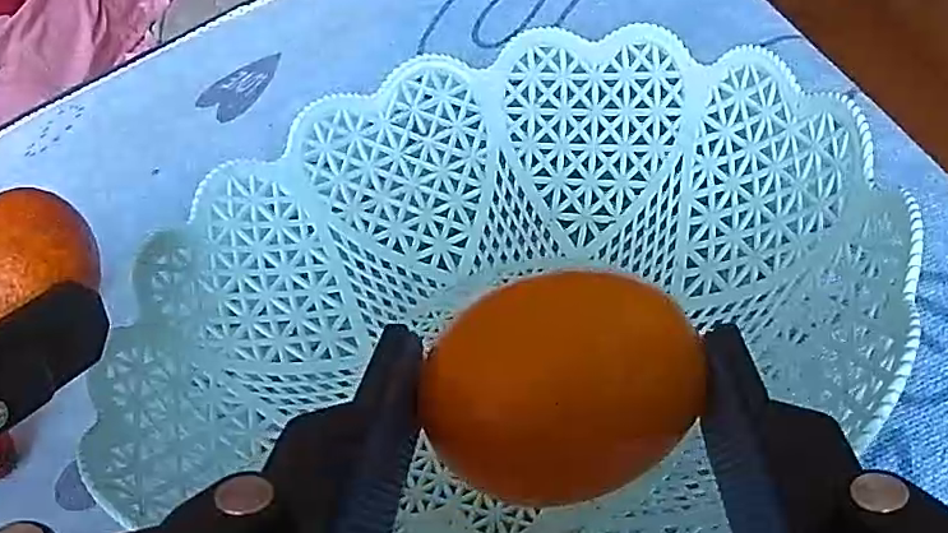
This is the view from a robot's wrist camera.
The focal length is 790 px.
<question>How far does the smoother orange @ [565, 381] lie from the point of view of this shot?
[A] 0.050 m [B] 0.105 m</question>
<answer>[B] 0.105 m</answer>
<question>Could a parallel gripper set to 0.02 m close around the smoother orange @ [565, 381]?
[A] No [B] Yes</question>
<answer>[A] No</answer>
